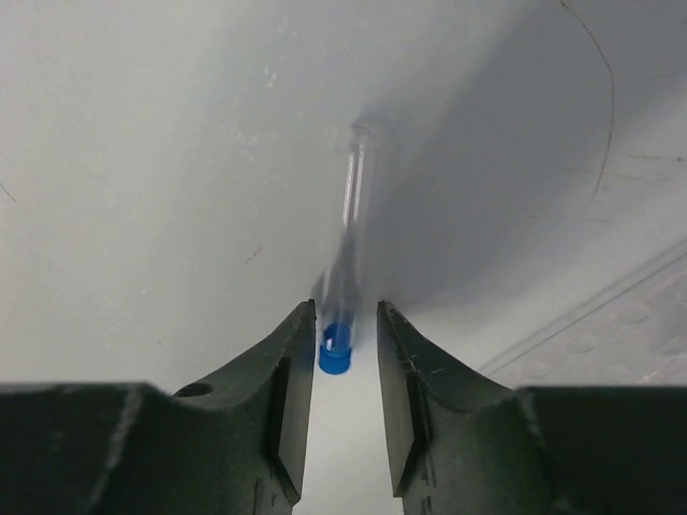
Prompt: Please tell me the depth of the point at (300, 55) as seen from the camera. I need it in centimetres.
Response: 11 cm

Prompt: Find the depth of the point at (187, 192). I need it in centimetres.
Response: 14 cm

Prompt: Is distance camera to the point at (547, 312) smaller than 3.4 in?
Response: no

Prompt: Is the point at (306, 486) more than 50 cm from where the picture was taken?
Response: no

